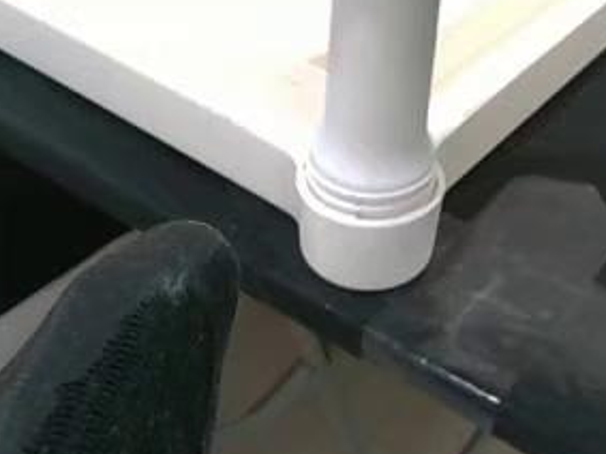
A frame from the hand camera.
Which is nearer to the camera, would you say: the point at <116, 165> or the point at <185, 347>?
The point at <185, 347>.
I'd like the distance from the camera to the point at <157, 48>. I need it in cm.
40.4 cm.
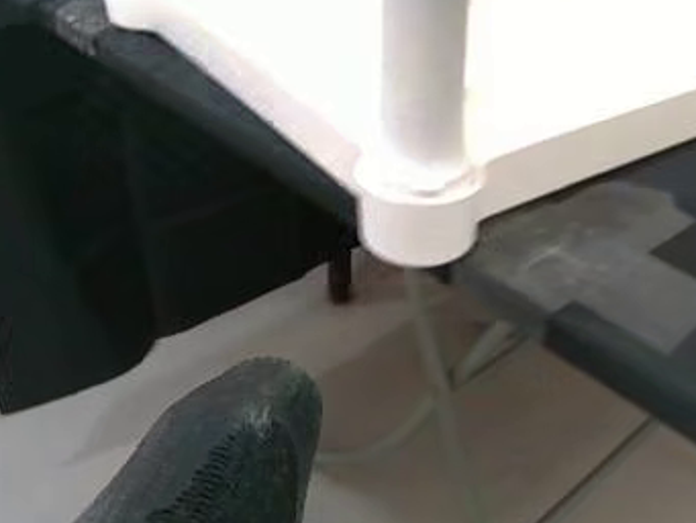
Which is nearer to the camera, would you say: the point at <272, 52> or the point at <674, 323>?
The point at <674, 323>.
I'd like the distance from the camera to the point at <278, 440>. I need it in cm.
8.7 cm.
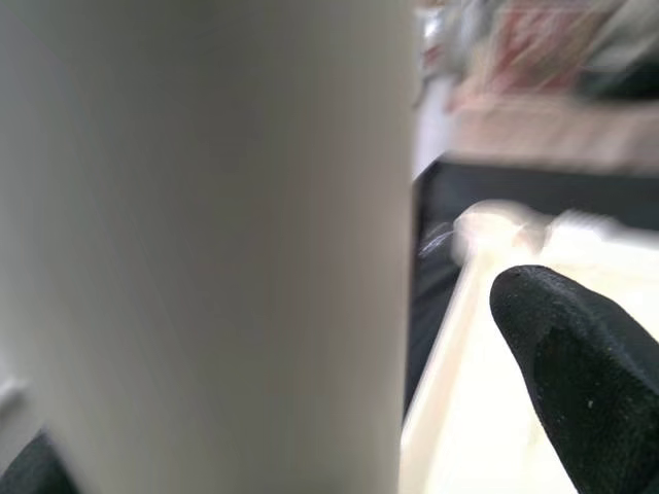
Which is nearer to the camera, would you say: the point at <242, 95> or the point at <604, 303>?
The point at <242, 95>.
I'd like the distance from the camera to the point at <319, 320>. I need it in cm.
4.5 cm.
